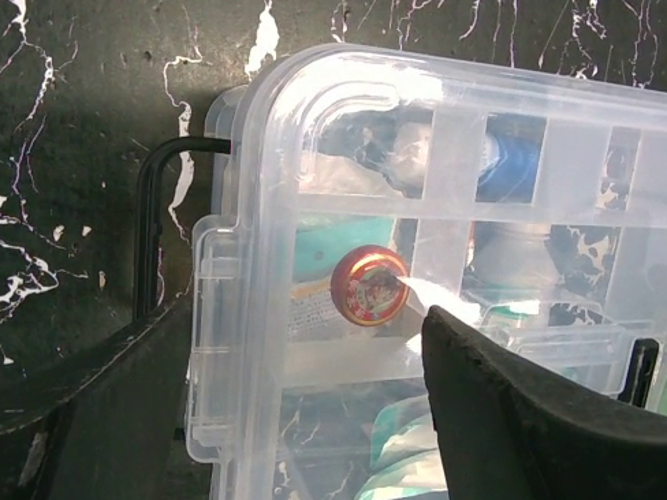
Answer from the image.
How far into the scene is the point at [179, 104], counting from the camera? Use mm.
240 mm
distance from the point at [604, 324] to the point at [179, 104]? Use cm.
19.4 cm
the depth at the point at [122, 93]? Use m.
0.230 m
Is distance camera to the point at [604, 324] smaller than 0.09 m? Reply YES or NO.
NO
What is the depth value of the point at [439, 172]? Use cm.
15.1 cm
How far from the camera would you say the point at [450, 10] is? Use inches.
10.8 in
